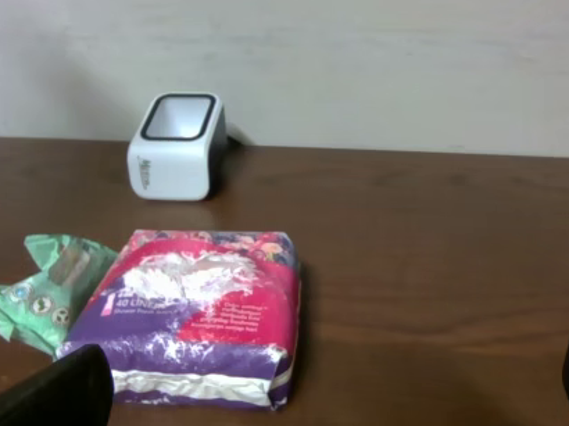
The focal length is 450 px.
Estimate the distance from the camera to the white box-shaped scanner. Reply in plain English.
Looking through the camera, the white box-shaped scanner is about 47.0 cm away.
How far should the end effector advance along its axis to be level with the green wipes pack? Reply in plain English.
Counting only the direction the gripper points, the green wipes pack is ahead of the jaw tips by 16.5 cm.
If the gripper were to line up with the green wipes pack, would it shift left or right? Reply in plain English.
In the photo, the green wipes pack is found to the left of the gripper.
